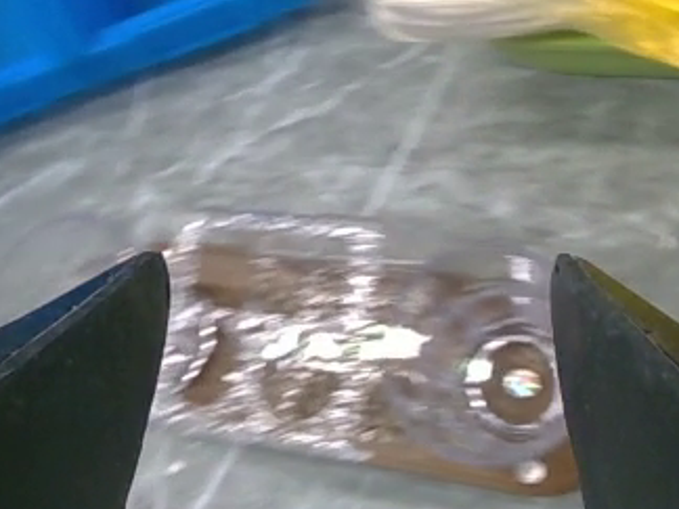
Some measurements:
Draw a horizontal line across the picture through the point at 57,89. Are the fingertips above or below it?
below
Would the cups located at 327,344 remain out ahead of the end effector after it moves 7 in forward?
no
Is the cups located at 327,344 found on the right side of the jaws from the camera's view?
no
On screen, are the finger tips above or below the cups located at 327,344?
above
